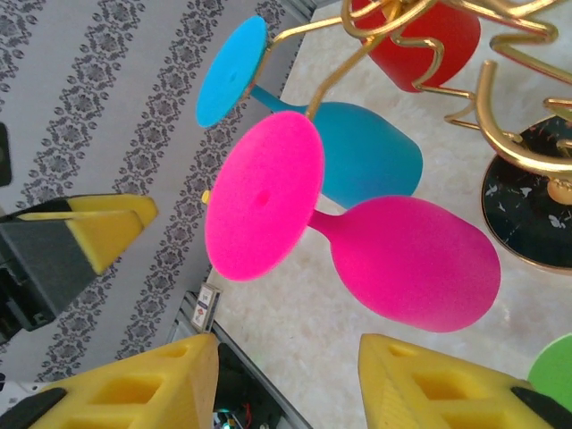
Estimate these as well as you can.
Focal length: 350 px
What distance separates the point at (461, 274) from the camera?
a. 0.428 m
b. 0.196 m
b.
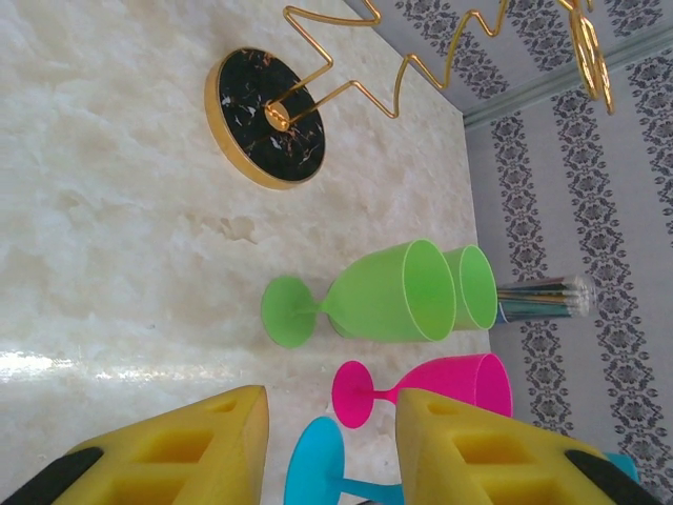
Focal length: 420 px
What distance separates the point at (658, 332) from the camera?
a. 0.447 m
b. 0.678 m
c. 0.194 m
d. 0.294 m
b.
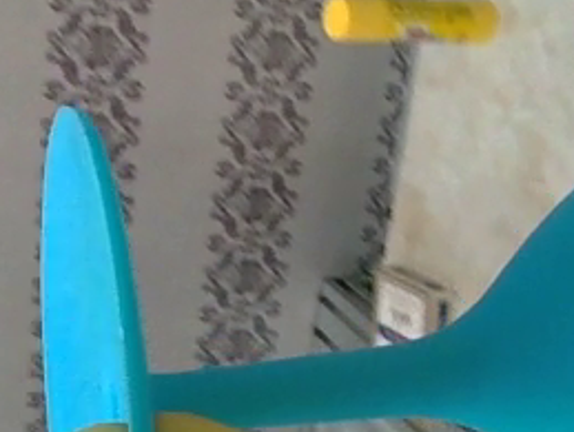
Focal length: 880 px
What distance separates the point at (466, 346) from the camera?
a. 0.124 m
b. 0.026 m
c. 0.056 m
a.
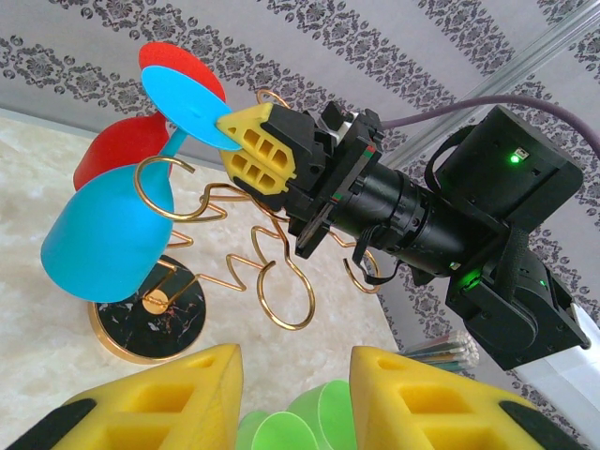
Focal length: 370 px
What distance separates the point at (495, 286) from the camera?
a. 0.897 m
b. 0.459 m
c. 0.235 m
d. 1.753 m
c.
